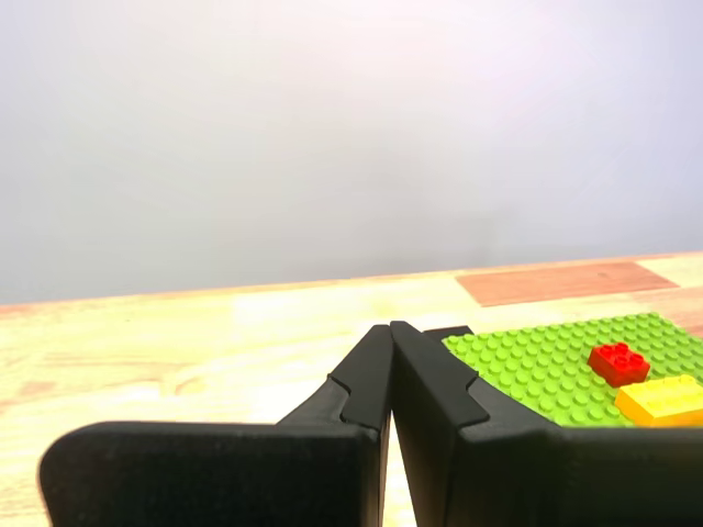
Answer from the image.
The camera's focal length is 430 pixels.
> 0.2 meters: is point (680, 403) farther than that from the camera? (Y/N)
Y
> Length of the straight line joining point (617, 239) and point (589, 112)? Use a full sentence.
A straight line from point (617, 239) to point (589, 112) would be 0.239 meters long.
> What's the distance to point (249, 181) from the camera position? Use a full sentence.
From the viewpoint of this photo, point (249, 181) is 0.567 meters away.
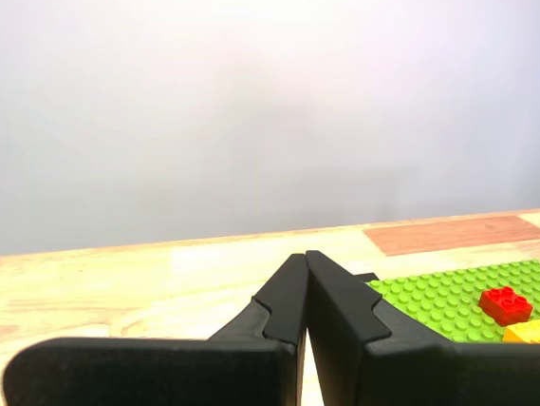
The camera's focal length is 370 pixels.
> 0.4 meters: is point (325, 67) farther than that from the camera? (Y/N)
Y
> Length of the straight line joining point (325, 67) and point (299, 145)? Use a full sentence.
A straight line from point (325, 67) to point (299, 145) would be 0.214 meters long.
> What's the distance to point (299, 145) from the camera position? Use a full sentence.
From the viewpoint of this photo, point (299, 145) is 1.035 meters away.
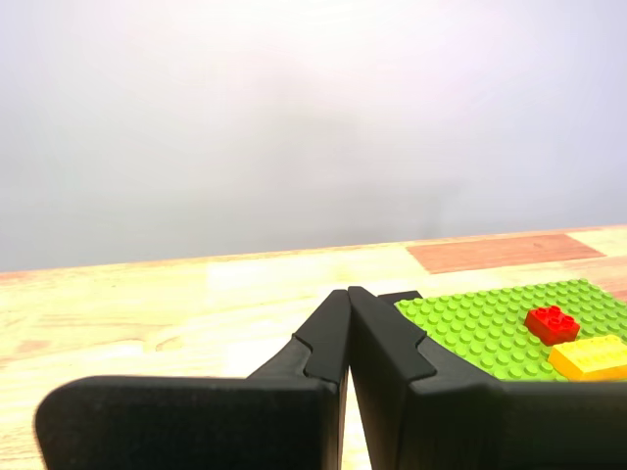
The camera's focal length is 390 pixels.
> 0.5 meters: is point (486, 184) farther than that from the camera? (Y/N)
Y
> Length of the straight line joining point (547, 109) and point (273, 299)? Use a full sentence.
A straight line from point (547, 109) to point (273, 299) would be 1.087 meters long.
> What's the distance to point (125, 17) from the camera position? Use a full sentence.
From the viewpoint of this photo, point (125, 17) is 0.777 meters away.
